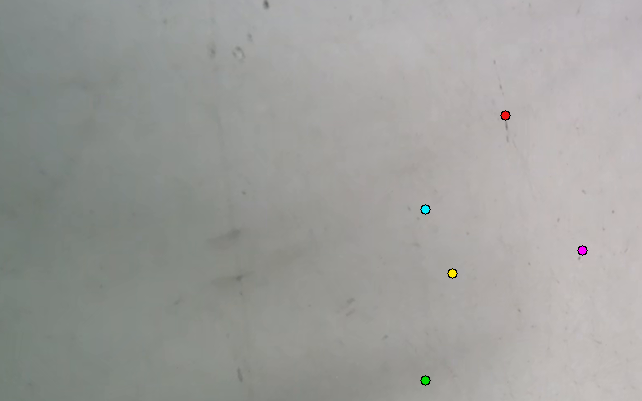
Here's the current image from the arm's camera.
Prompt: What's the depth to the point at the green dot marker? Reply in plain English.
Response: The estimated depth of the point at the green dot marker from the camera is 12.9 centimetres.

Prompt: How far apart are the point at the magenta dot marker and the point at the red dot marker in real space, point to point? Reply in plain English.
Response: Between the point at the magenta dot marker and the point at the red dot marker, the distance is 4.4 centimetres.

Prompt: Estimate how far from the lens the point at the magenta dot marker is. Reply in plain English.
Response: The range from the camera to the point at the magenta dot marker is 15.2 centimetres.

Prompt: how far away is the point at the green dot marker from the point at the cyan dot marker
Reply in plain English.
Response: Measured point to point, the point at the cyan dot marker and the point at the green dot marker are 3.9 centimetres apart.

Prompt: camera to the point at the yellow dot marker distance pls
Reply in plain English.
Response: In camera coordinates, the point at the yellow dot marker has a depth of 13.7 centimetres.

